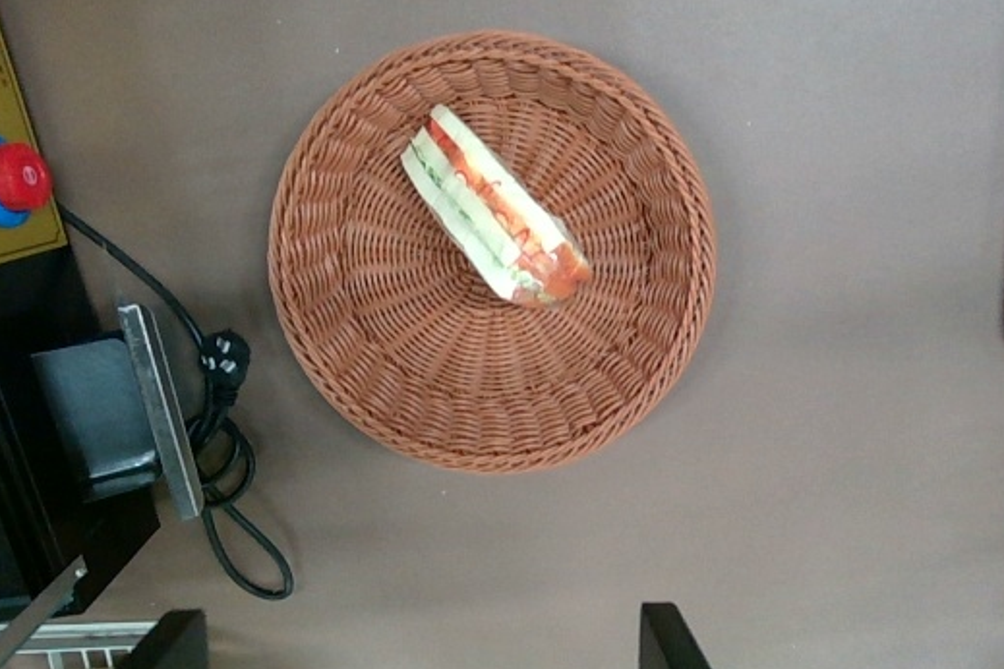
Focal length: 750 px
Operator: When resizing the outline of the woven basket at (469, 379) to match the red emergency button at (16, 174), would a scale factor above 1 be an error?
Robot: yes
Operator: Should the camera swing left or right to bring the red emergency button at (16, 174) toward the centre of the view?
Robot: left
